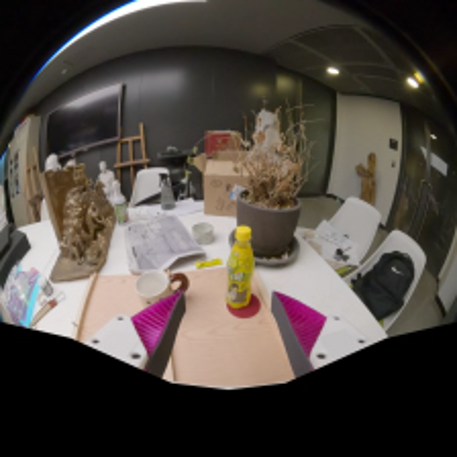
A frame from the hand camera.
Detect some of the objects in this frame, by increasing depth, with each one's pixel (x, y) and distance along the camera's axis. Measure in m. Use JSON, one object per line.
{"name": "wooden board", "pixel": [213, 347], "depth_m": 0.337}
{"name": "yellow bottle", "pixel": [241, 260], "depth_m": 0.362}
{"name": "white mug", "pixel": [151, 286], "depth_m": 0.407}
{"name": "red round coaster", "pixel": [249, 311], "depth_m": 0.434}
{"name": "newspaper", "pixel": [160, 241], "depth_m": 0.678}
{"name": "spray bottle", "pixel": [119, 202], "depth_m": 0.736}
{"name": "cardboard box", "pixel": [221, 178], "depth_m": 0.830}
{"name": "spray bottle", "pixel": [168, 198], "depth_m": 0.938}
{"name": "white chair", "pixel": [358, 219], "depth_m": 1.130}
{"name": "white chair", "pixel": [147, 180], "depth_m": 1.668}
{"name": "brown sculpture", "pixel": [368, 174], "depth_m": 2.390}

